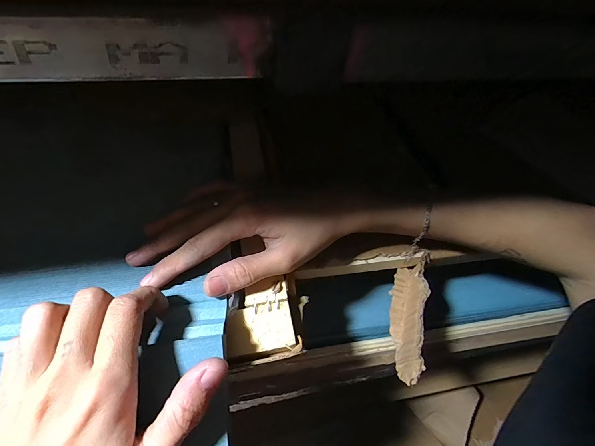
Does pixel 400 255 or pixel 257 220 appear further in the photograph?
pixel 400 255

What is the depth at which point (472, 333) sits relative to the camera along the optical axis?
1.049ft

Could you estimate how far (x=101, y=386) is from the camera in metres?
0.124

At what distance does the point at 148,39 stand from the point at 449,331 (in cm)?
35.6

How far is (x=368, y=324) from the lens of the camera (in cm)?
30.7

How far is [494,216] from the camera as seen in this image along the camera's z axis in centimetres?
22.8

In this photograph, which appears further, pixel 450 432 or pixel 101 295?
pixel 450 432

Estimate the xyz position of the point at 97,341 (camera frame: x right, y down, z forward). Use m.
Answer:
(-0.095, 0.056, 0.139)

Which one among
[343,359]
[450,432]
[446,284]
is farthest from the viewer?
[450,432]

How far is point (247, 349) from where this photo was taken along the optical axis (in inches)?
7.47

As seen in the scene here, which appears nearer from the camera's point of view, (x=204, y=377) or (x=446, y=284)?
(x=204, y=377)

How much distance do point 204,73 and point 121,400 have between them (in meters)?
0.148

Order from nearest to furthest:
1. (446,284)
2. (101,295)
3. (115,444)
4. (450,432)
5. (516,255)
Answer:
1. (115,444)
2. (101,295)
3. (516,255)
4. (446,284)
5. (450,432)

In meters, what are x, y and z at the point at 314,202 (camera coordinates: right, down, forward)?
(0.013, -0.015, 0.213)

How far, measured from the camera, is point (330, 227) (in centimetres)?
21.1

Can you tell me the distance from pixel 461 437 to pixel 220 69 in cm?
68.7

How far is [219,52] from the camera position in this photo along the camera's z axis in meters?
0.127

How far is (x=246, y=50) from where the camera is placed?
0.420 feet

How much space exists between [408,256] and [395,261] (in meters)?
0.012

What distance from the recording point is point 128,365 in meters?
0.135

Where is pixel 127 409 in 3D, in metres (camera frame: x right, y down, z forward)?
(-0.075, 0.082, 0.129)

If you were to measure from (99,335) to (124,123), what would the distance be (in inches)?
8.72

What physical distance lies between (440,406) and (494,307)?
33.7cm
